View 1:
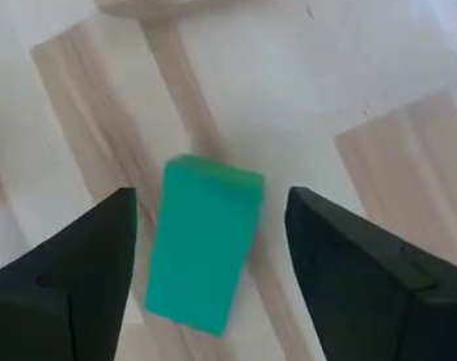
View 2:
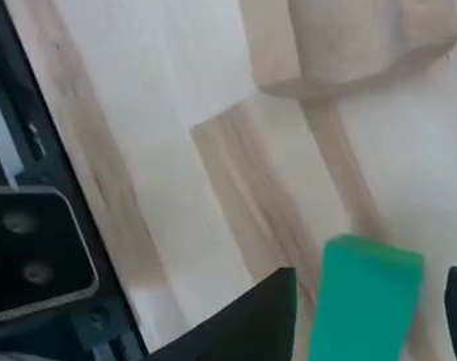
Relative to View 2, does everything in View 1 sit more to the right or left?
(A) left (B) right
A
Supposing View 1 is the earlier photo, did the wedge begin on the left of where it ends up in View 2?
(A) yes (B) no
A
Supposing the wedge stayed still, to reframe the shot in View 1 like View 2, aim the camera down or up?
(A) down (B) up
B
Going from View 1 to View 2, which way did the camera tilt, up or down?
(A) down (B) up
B
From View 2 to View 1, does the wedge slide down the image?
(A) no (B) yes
A
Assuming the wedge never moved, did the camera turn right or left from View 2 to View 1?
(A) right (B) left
A
